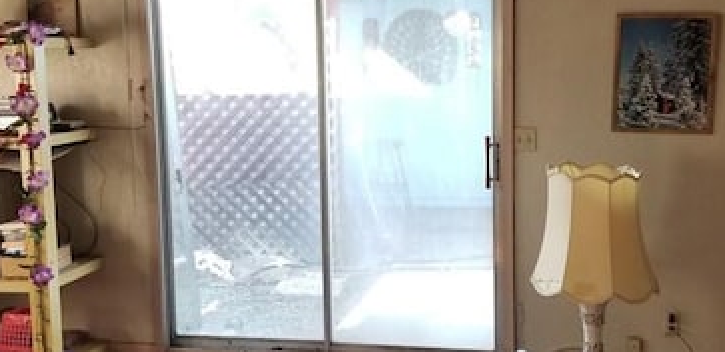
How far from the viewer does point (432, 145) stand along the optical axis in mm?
4316

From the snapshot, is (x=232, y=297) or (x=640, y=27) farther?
(x=232, y=297)

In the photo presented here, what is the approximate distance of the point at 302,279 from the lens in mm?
4609

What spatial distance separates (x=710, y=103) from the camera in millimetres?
3902

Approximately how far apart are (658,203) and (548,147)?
0.52 metres

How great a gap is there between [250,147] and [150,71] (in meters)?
0.59

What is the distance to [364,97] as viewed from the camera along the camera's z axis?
436 cm

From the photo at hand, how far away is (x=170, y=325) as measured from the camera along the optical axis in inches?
185

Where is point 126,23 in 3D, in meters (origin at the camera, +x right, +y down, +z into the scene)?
(-1.12, -0.73, 4.48)

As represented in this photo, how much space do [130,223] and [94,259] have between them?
0.79ft

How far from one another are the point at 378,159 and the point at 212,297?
1134mm

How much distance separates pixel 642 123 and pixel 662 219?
420mm

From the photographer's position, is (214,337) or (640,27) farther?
(214,337)

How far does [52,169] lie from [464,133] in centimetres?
195

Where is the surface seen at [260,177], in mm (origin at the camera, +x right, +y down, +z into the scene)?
(-493, 5, 4562)

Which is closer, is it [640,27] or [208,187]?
[640,27]

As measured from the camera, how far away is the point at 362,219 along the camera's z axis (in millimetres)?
4466

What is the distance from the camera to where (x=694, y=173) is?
3.97m

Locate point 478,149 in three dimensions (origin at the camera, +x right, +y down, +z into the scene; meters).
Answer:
(0.52, -0.12, 4.25)

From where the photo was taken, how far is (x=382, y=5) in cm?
428

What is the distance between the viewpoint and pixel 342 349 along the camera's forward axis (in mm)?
4526
